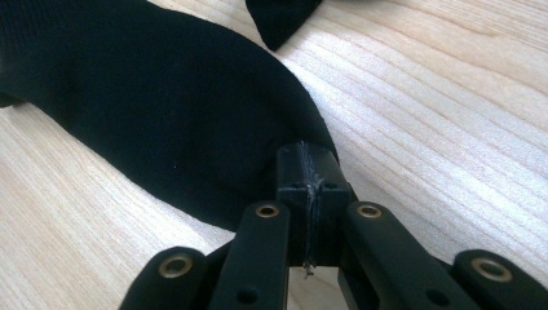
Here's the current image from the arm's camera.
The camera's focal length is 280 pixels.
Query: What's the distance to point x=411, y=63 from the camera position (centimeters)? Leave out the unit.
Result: 12.0
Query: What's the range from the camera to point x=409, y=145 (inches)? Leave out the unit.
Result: 4.4
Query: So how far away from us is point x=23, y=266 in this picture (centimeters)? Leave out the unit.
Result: 12.6
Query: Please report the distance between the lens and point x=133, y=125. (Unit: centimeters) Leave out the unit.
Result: 11.9
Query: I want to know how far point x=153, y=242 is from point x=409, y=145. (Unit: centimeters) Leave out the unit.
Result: 11.3
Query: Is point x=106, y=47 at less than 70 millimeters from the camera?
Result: no
